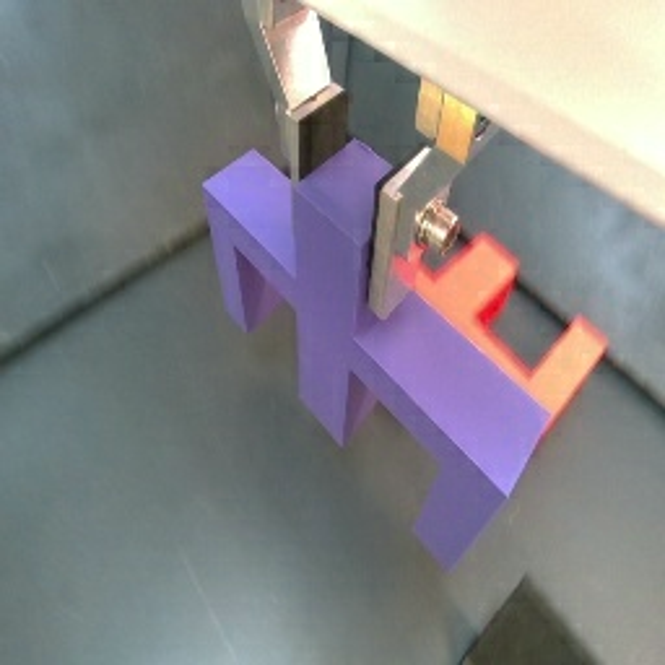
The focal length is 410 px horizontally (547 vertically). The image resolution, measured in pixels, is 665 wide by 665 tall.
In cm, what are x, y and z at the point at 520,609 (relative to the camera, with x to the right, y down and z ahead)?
(8.3, 8.7, 17.1)

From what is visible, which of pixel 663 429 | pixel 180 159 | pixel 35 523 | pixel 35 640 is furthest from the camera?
pixel 180 159

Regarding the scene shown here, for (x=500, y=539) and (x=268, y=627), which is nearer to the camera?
(x=268, y=627)

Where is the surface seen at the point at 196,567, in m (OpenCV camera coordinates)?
(-0.066, 0.090, 0.208)

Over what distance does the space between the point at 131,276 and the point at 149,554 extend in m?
0.160

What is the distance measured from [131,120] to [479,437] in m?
0.280

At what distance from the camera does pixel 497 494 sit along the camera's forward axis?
0.140 metres

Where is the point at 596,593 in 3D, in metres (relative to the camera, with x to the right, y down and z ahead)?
(0.137, 0.098, 0.204)

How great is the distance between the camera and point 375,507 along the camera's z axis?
0.734 feet

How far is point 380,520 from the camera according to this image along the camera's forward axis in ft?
0.723

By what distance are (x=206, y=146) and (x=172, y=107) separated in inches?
1.22

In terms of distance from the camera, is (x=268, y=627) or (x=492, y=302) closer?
(x=268, y=627)

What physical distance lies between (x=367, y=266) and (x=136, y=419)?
0.176m

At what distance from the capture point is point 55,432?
24.3 cm

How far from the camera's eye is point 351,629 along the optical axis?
0.641ft

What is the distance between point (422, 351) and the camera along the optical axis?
0.533 ft

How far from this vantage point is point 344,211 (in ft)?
0.472

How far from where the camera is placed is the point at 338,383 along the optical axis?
0.192 m

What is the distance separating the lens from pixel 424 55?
7.1 cm

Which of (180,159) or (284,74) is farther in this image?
(180,159)

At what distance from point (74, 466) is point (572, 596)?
0.275 meters

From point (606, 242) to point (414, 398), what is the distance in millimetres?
202

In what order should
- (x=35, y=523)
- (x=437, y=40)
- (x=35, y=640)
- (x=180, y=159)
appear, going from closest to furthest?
(x=437, y=40)
(x=35, y=640)
(x=35, y=523)
(x=180, y=159)
